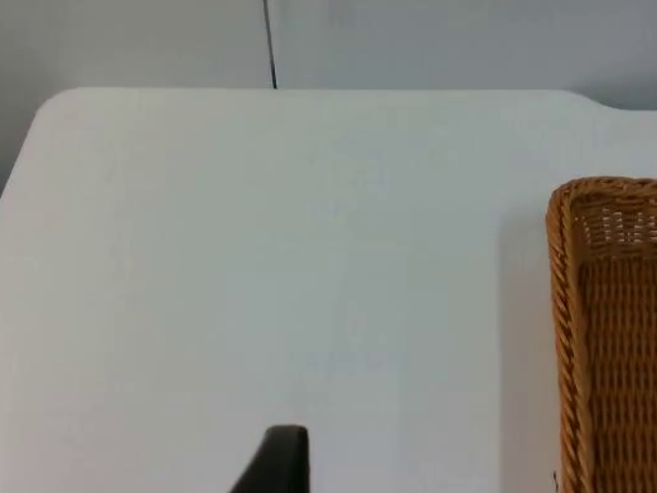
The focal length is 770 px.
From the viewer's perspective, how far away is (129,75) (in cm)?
71.8

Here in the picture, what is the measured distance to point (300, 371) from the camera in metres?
0.523

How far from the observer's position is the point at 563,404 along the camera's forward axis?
432 mm

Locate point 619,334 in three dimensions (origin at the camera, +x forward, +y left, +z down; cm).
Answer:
(51.9, -19.5, 5.9)

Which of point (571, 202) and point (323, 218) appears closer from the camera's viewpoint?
point (571, 202)

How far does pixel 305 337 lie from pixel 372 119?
23.8 centimetres

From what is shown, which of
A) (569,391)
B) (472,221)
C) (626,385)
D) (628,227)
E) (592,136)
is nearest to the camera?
(569,391)

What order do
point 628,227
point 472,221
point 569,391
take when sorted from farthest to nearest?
point 472,221 → point 628,227 → point 569,391

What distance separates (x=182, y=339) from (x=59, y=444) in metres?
0.103

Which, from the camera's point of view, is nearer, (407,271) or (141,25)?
(407,271)

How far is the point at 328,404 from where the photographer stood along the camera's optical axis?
0.506 m

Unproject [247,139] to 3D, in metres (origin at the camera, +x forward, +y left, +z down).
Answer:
(0.677, 0.070, -0.093)

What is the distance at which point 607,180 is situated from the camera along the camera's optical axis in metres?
0.538

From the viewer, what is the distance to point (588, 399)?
0.446 m

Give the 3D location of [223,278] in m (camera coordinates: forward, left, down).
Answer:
(0.577, 0.078, 0.024)

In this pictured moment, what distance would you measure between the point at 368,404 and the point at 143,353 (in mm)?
160

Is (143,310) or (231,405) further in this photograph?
(143,310)

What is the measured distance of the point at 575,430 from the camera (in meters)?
0.420

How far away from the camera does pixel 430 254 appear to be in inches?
23.12

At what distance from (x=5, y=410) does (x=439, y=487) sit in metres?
0.285

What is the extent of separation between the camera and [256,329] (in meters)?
0.546

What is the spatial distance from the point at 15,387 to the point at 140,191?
0.192 metres

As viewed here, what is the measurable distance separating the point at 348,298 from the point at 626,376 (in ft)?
0.634
